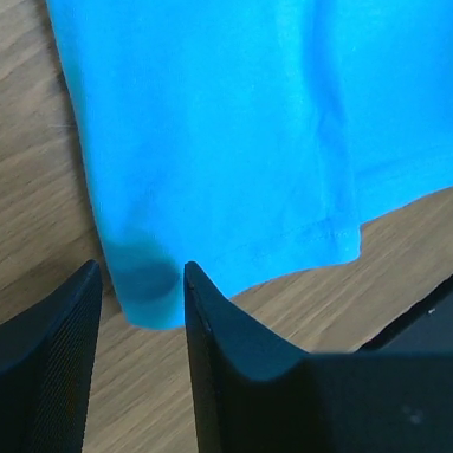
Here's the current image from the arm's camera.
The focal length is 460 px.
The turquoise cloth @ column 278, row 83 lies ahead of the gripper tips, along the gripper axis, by 0.058 meters.
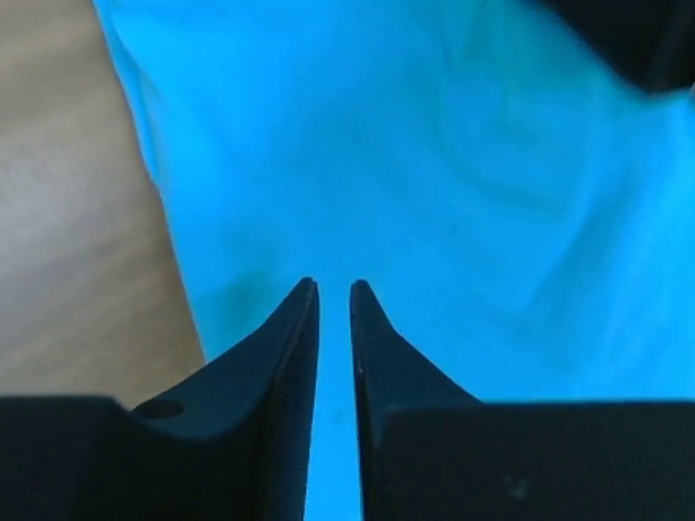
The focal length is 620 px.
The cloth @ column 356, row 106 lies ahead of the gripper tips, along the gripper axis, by 0.069 meters.
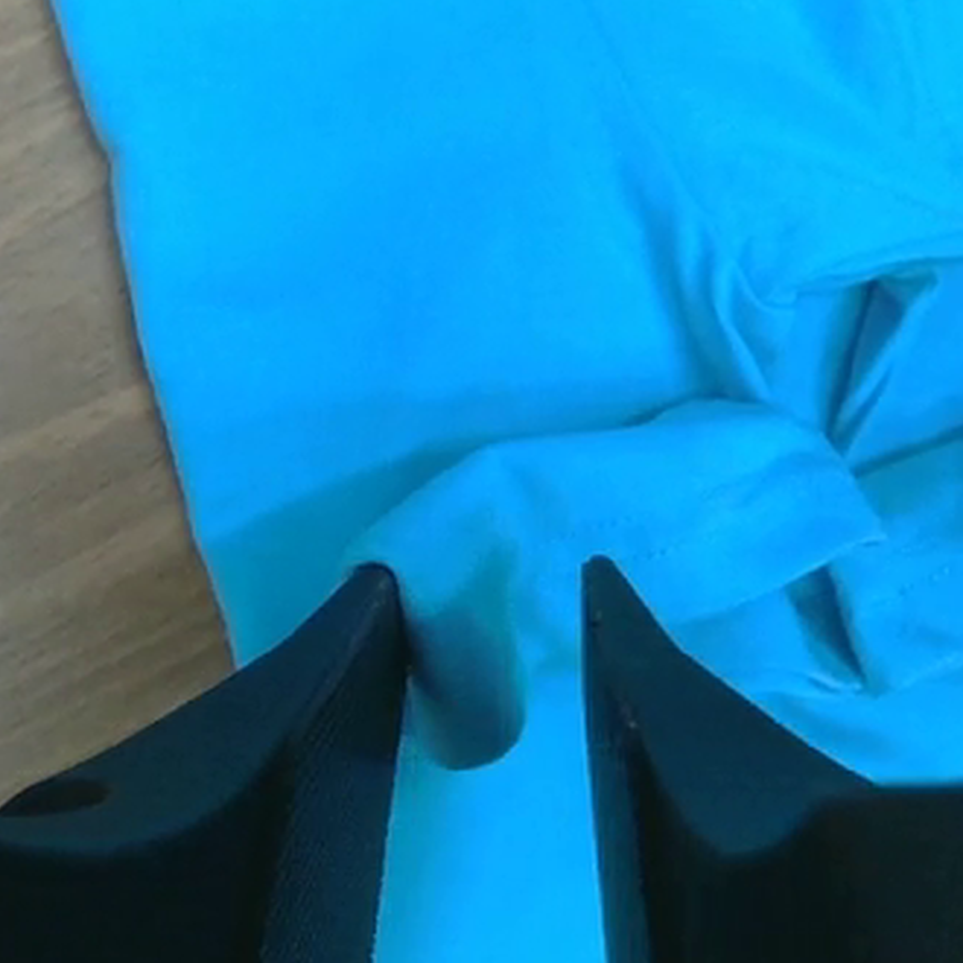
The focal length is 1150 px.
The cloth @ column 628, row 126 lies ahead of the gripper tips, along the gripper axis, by 0.077 meters.
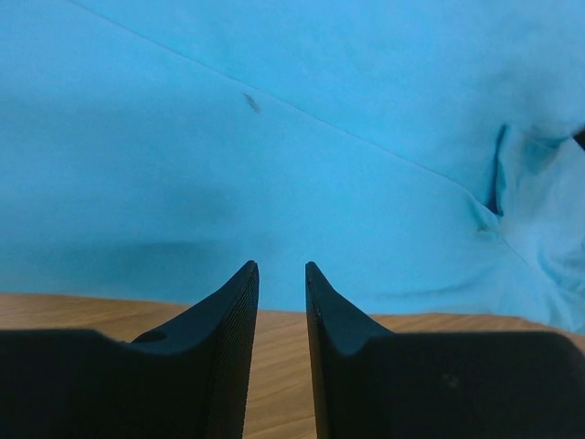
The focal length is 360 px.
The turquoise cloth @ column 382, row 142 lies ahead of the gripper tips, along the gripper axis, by 0.100 meters.
